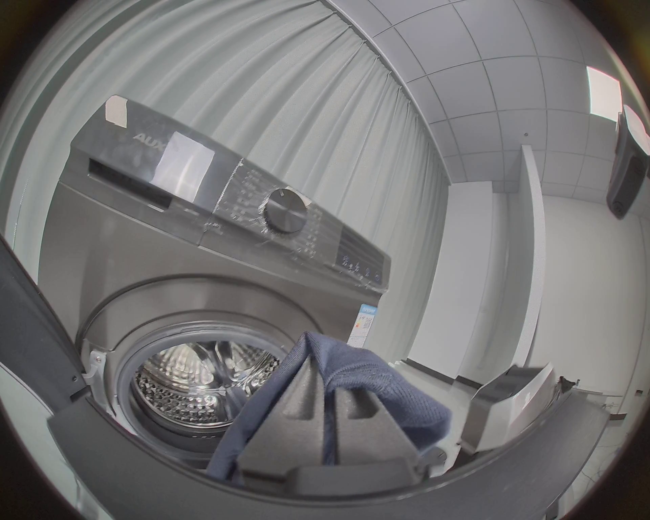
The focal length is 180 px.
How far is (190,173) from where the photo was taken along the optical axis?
152 mm

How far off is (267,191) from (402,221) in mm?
1492

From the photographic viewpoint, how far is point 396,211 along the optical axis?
139.4cm

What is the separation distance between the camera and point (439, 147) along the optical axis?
1.98 m

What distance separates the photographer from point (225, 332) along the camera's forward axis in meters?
0.21

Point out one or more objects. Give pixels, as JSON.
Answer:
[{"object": "cloth", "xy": [380, 386]}]

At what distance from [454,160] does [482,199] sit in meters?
0.74

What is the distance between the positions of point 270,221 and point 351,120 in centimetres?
123.3

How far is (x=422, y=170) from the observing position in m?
1.72

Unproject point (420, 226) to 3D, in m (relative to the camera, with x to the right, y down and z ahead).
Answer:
(1.036, -0.343, 1.745)

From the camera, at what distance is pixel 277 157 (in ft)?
2.47

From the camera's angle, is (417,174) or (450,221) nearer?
(417,174)

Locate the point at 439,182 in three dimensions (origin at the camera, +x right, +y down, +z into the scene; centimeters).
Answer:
(169.5, -112.2, 217.2)

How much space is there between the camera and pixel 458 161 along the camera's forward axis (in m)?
2.05

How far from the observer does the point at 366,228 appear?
117.6 centimetres

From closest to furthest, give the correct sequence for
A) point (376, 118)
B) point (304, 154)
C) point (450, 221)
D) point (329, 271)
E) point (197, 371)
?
point (329, 271) < point (197, 371) < point (304, 154) < point (376, 118) < point (450, 221)

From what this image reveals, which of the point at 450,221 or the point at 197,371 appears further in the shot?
the point at 450,221

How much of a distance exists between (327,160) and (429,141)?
198.1 centimetres
